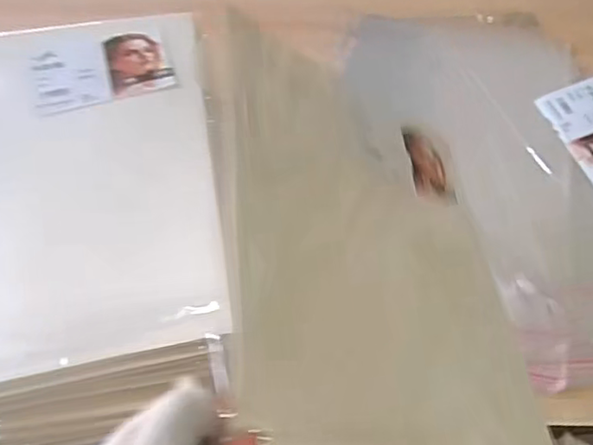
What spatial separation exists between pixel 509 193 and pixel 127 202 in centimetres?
38.5

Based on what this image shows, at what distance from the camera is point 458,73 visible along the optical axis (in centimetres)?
70.0

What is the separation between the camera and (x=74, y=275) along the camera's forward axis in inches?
18.56

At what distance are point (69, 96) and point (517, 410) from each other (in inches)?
18.40

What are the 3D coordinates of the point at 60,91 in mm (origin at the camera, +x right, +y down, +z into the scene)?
(-209, -117, 575)

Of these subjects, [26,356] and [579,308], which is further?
[579,308]

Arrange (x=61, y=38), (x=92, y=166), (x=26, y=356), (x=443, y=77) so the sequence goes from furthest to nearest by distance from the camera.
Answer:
(x=443, y=77) → (x=61, y=38) → (x=92, y=166) → (x=26, y=356)

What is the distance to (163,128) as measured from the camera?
53.9 centimetres

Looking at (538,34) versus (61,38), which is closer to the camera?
(61,38)

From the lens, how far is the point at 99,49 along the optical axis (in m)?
0.60

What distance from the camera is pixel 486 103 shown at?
68.3 cm

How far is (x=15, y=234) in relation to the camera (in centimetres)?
49.6

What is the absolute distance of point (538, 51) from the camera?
2.361ft

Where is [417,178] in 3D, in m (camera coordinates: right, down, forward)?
(0.109, -0.039, 0.519)

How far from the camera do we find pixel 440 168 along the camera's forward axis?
1.784 ft

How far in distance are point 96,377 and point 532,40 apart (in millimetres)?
633

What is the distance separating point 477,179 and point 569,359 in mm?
215

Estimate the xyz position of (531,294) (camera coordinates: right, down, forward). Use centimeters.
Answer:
(23.1, 7.0, 55.4)

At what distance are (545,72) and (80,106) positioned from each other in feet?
1.70

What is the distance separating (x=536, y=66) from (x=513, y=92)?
0.05 m

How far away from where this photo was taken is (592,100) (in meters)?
0.67

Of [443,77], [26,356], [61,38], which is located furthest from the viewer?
[443,77]

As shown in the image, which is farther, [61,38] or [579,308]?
[61,38]
